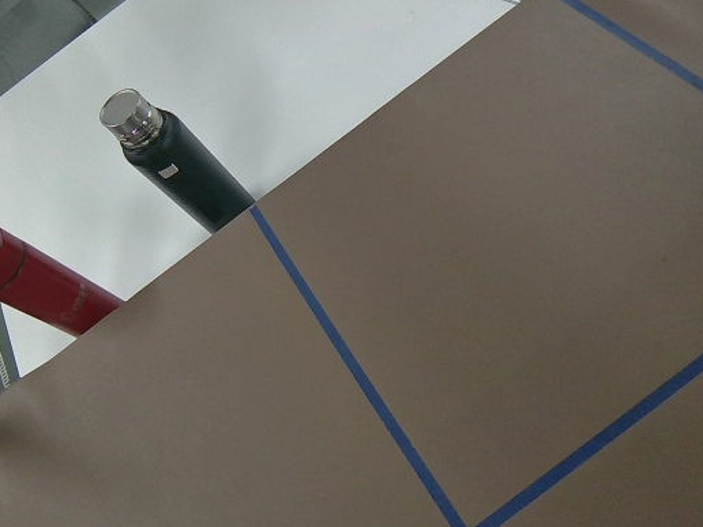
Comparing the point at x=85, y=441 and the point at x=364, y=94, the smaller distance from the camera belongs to the point at x=85, y=441.
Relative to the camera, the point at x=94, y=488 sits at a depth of 606 mm.
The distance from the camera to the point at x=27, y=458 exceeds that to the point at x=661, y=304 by 158 mm.
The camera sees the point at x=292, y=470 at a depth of 543 mm.
